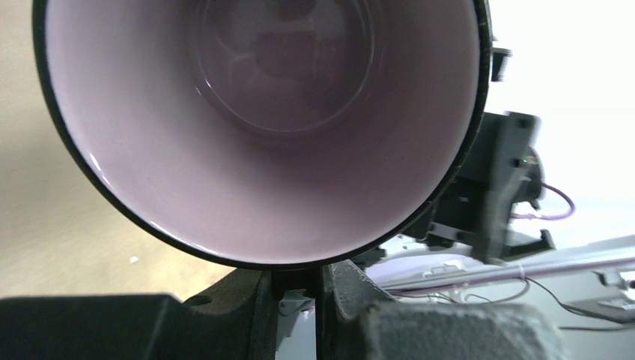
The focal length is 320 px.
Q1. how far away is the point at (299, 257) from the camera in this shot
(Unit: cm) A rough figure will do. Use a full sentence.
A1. The depth of the point at (299, 257) is 9 centimeters.

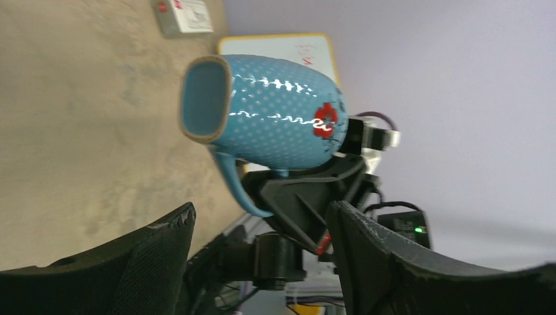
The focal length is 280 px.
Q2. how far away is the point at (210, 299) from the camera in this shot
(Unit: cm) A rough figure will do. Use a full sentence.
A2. The depth of the point at (210, 299) is 45 centimeters.

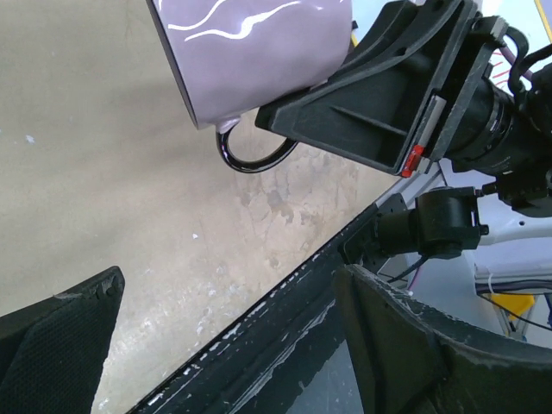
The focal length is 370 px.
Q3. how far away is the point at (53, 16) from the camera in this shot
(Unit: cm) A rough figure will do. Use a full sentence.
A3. The depth of the point at (53, 16) is 31 centimeters.

